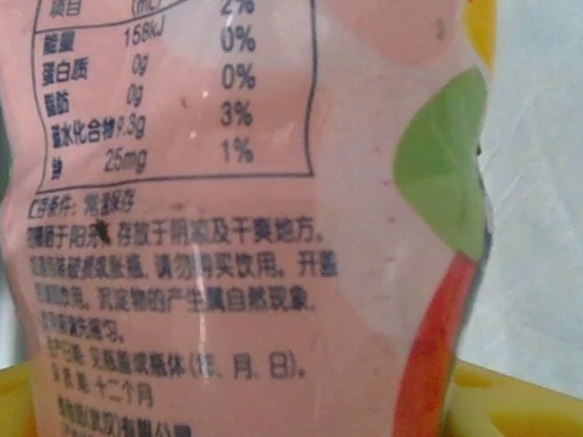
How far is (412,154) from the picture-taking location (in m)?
0.07

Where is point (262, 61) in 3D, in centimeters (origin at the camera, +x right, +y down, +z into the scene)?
(-0.3, -1.7, 5.9)

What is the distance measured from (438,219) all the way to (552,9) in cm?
15.9

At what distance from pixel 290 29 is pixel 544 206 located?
147 millimetres

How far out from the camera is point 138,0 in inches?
2.41

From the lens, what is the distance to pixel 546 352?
17.8cm

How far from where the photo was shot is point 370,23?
62 millimetres

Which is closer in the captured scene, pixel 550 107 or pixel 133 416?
pixel 133 416

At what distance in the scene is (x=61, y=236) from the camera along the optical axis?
60 mm

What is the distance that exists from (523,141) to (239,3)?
0.15 m

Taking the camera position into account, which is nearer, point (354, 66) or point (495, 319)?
point (354, 66)

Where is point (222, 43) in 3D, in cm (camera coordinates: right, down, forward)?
(-0.7, -1.9, 5.9)

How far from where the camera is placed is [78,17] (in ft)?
0.21

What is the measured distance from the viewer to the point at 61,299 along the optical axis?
0.06 meters

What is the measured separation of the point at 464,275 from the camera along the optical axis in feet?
0.23

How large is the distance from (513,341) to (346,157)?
0.453 feet

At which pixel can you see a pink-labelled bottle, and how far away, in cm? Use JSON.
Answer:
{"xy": [205, 186], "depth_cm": 5.7}

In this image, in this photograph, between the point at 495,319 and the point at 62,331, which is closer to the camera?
the point at 62,331
